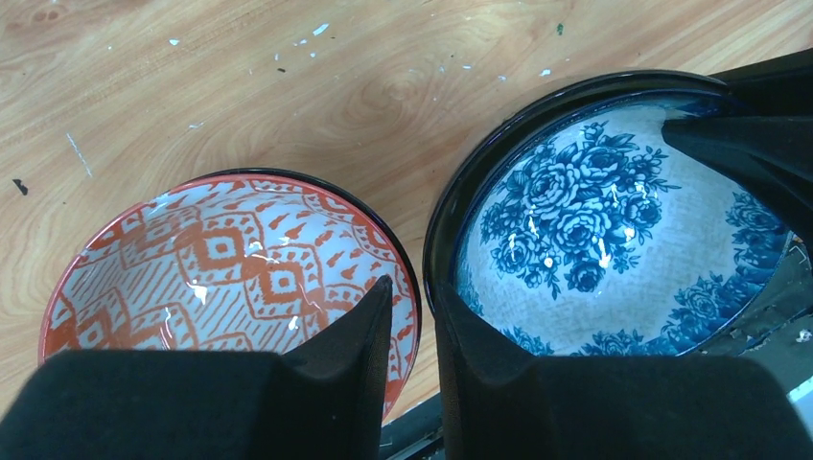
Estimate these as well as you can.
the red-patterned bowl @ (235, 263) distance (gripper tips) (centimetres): 7.9
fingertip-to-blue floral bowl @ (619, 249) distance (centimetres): 10.1
